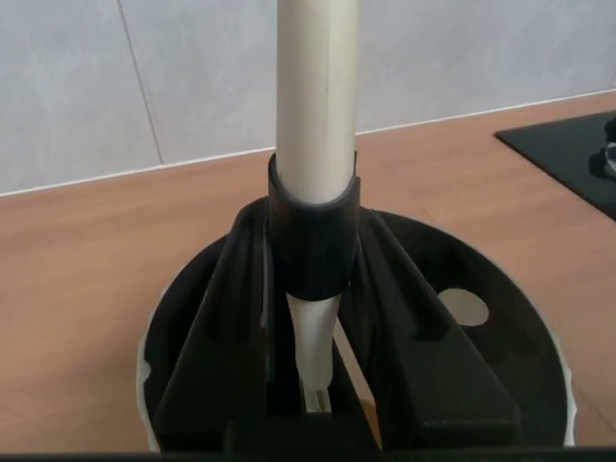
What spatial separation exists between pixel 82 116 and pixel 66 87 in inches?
1.70

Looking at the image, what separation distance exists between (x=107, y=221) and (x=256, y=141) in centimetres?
27.1

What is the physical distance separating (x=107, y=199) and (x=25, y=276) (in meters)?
0.155

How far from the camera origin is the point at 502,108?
2.673 ft

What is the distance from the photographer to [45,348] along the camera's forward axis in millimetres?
355

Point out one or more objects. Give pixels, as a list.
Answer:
- cream-handled utensil (316, 77)

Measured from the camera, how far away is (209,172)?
0.600m

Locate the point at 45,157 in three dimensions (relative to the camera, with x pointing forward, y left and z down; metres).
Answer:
(0.584, 0.388, -0.109)

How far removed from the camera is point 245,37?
1.883 ft

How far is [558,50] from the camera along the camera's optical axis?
77.4 centimetres

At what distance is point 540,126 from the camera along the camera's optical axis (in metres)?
0.750

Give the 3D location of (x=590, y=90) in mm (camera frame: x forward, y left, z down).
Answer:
(866, -564, -281)

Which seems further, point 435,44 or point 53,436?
point 435,44

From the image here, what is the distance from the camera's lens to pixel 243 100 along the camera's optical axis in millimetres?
626

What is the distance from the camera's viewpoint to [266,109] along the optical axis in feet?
2.120

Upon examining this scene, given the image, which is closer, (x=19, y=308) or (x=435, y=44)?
(x=19, y=308)

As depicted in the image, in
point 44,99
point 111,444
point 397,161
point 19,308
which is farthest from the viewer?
point 397,161

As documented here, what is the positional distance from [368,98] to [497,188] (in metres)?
0.249
